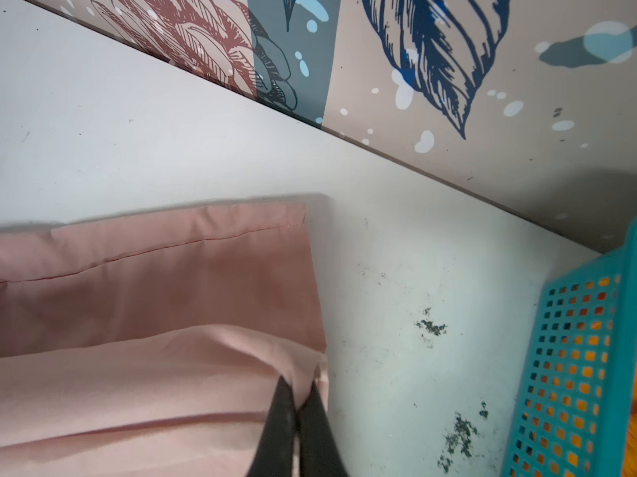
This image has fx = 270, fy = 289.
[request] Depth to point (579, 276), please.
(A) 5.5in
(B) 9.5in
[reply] B
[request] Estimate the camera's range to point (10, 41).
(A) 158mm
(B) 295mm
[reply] B
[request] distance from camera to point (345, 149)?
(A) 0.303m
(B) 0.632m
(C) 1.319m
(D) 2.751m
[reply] A
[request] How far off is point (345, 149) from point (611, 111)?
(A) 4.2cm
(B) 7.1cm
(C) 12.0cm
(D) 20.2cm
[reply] D
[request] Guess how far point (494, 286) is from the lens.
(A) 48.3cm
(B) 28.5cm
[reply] B
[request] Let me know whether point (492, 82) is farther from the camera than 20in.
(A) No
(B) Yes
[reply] A
